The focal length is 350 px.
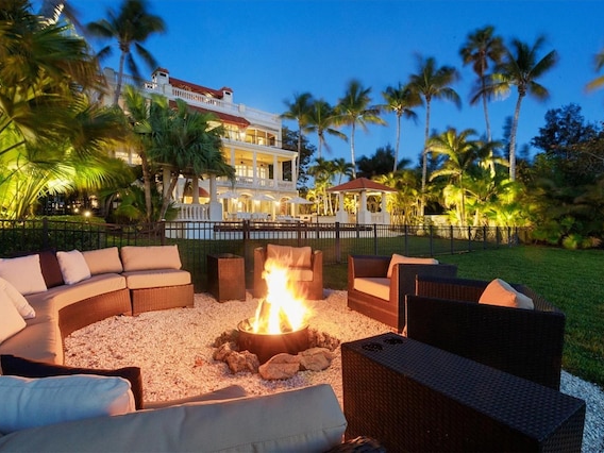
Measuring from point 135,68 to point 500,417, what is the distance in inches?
834

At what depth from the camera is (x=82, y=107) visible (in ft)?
20.3

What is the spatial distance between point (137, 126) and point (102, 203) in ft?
16.2

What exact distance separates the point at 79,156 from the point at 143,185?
28.3 feet

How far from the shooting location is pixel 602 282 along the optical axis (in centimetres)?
705

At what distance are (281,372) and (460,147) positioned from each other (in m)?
21.7

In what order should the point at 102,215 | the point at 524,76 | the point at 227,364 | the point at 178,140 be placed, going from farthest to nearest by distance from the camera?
the point at 524,76 → the point at 102,215 → the point at 178,140 → the point at 227,364

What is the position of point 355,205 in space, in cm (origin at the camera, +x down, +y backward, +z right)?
(-157, -2664, 407)

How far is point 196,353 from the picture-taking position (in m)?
3.74

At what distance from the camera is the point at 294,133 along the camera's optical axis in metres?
36.0

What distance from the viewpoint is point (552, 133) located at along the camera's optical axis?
3207cm

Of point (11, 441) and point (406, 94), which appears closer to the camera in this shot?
point (11, 441)

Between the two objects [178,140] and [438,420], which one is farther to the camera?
[178,140]

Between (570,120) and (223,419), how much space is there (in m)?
40.0

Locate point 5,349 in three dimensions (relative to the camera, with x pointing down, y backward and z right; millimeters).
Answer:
(838, -2423, -2020)

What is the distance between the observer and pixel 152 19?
17225mm

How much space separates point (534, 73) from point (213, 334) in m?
22.4

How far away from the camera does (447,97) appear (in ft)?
82.9

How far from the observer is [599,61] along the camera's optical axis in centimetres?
1346

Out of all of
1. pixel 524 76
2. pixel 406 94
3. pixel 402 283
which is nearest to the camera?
pixel 402 283

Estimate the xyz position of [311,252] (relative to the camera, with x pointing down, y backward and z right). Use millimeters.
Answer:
(448, -6057, 157)

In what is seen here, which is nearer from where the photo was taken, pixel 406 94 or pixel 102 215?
pixel 102 215

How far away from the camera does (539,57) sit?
19.0 m
